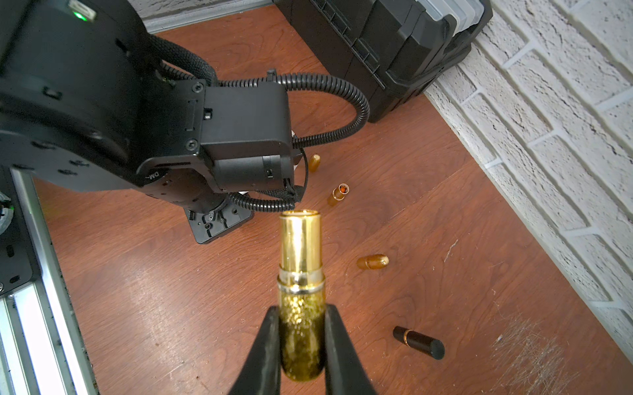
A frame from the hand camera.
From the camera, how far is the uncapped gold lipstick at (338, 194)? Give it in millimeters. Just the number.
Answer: 342
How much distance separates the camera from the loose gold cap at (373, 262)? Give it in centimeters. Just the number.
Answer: 31.2
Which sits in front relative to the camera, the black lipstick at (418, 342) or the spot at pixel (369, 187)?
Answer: black lipstick at (418, 342)
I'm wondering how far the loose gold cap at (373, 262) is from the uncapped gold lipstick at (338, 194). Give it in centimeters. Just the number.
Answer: 10.4
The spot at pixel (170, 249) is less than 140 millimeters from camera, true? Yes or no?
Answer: No.
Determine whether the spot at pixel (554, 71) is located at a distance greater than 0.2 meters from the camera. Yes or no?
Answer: Yes.
